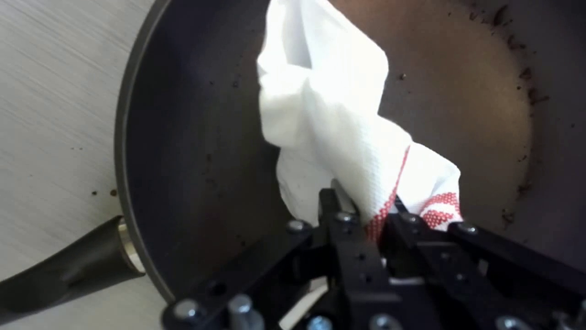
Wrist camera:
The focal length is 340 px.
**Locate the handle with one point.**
(x=68, y=271)

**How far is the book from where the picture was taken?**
no book visible

